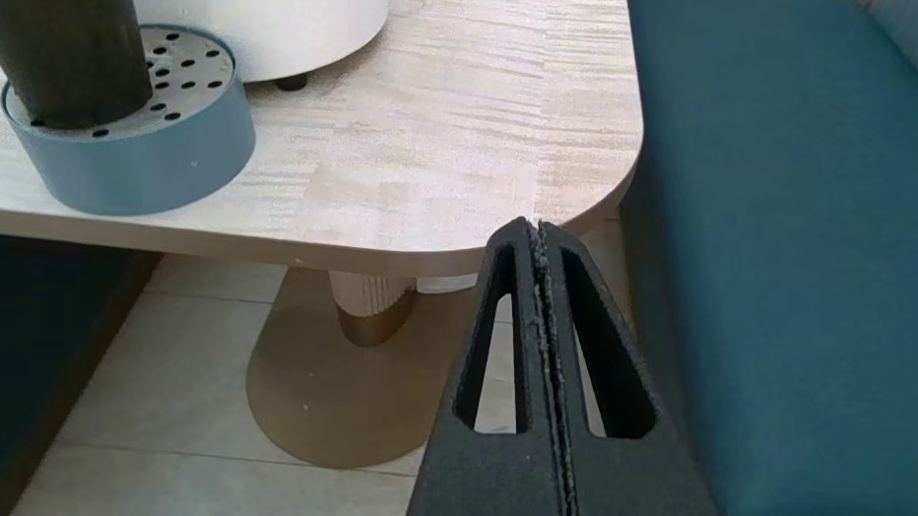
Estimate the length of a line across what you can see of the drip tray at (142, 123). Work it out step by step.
Physical span: about 11.2 cm
Edges: (36, 169), (241, 82)
Span in the image = sqrt((241 - 36)^2 + (169 - 82)^2) = 223 px
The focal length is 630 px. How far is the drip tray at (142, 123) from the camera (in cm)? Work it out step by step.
Distance from the camera = focal length * physical span / span in the image = 630 * 11.2 / 223 = 31.6 cm
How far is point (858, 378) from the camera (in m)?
0.626
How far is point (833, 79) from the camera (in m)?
1.015
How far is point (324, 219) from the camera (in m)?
0.340
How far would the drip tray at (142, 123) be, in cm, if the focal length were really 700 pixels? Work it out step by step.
Distance from the camera = focal length * physical span / span in the image = 700 * 11.2 / 223 = 35.2 cm
